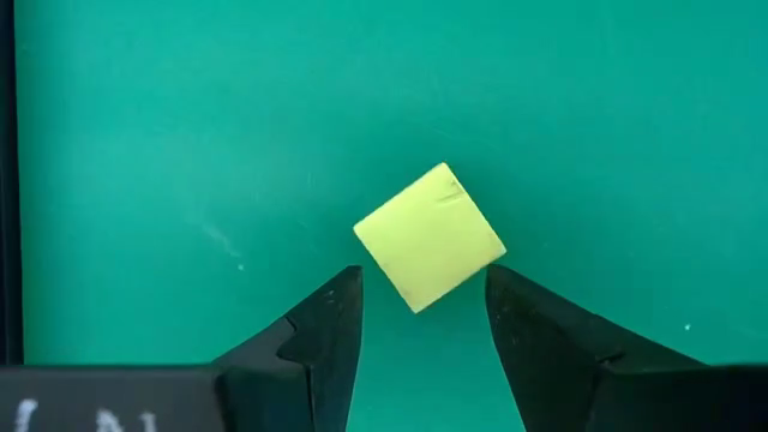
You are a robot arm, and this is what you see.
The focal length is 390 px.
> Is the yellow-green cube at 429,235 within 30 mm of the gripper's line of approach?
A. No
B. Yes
B
